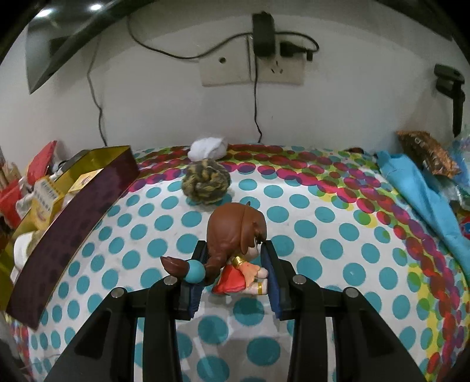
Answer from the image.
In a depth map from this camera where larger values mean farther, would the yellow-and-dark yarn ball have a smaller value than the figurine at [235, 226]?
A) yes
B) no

B

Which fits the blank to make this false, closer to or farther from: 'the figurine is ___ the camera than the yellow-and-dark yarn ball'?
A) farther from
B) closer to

A

